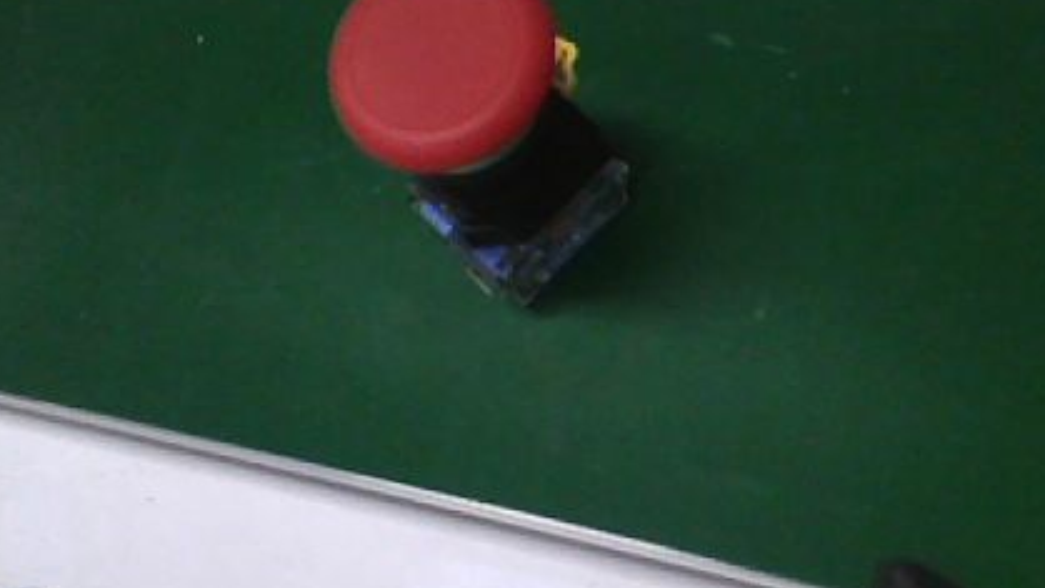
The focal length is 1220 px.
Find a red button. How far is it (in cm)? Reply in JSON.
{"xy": [441, 71], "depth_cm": 17.8}
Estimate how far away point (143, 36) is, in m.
0.29
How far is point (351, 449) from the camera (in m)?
0.26
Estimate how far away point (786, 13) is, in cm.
25.4
